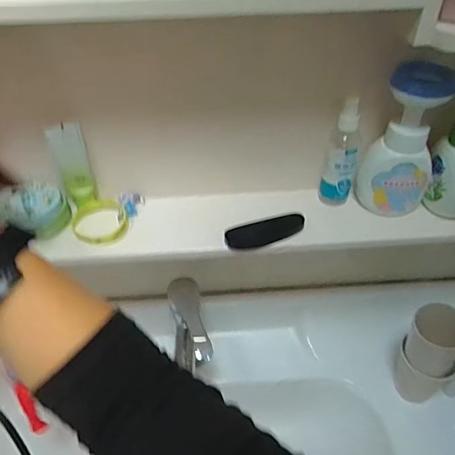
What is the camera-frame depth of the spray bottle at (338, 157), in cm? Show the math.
Edges: (353, 97), (331, 205)
Actual size across the view ~ 13.0 cm
Size in pixels = sqrt((353 - 331)**2 + (205 - 97)**2) = 110 px
Focal length ~ 430 px
Depth = focal length * actual size / size in pixels = 430 * 13.0 / 110 = 50.8 cm
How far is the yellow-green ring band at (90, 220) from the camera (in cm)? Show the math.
Edges: (71, 221), (129, 221)
Actual size across the view ~ 7.1 cm
Size in pixels = 129 - 71 = 58 px
Depth = focal length * actual size / size in pixels = 430 * 7.1 / 58 = 52.6 cm
